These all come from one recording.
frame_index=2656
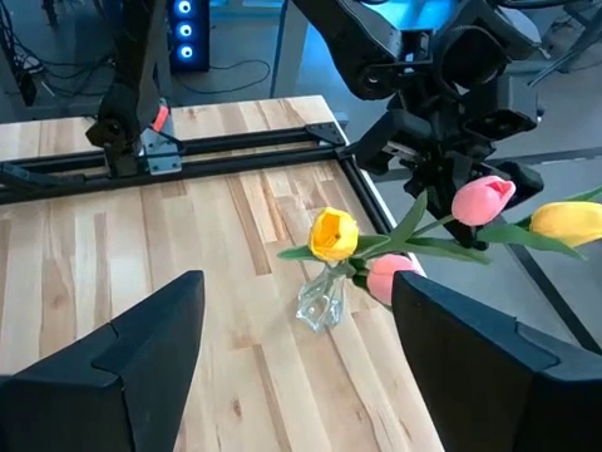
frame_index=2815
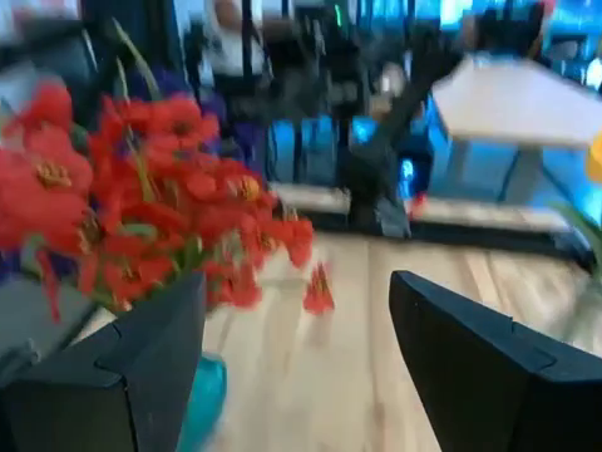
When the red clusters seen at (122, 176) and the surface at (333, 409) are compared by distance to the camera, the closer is the red clusters seen at (122, 176).
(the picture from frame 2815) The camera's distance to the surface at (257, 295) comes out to 0.218 m.
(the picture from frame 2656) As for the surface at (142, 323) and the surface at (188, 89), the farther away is the surface at (188, 89).
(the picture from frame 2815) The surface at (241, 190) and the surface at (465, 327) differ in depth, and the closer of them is the surface at (465, 327).
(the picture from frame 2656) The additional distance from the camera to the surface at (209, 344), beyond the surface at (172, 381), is 0.431 m.
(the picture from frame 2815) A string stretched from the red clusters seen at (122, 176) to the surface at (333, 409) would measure 0.363 m.
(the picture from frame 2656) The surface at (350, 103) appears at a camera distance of 2.313 m.
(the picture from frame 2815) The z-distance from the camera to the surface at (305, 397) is 0.460 m.
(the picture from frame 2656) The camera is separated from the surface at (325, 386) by 0.505 m.
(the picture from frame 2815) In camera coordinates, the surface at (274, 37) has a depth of 0.460 m.
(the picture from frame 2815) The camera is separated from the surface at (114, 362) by 0.059 m.
